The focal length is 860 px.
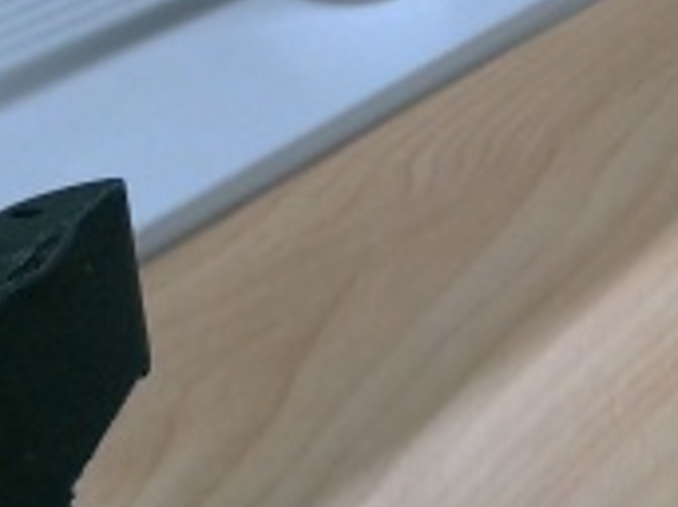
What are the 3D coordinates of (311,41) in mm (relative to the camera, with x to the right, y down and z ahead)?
(-9, -72, 295)

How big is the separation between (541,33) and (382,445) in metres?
0.173

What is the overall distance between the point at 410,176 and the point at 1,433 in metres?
0.202

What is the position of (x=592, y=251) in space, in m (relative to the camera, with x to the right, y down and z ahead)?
(0.073, -0.001, 0.240)

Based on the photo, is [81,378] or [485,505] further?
[485,505]

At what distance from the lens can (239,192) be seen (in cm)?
25.9

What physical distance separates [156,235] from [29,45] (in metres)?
0.103

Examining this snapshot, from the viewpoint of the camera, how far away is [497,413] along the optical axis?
21.0 centimetres

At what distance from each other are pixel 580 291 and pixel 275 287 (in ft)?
0.276

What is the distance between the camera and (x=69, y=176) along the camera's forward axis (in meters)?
0.261

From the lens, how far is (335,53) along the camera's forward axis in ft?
0.951

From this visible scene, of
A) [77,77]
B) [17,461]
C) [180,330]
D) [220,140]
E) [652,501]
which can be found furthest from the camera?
[77,77]

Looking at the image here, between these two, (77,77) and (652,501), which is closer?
(652,501)

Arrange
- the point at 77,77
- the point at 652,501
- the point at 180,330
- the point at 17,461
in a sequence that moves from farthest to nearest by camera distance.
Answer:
the point at 77,77, the point at 180,330, the point at 652,501, the point at 17,461

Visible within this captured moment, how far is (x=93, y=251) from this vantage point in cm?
8.9

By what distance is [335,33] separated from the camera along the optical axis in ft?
0.976

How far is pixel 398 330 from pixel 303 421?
0.035 metres

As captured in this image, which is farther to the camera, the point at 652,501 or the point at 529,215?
the point at 529,215

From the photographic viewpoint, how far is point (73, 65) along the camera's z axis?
0.297m

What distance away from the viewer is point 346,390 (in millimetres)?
220

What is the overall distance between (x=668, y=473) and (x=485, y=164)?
0.367ft

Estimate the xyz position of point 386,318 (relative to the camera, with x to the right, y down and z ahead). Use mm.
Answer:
(13, 17, 233)

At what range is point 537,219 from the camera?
0.250m
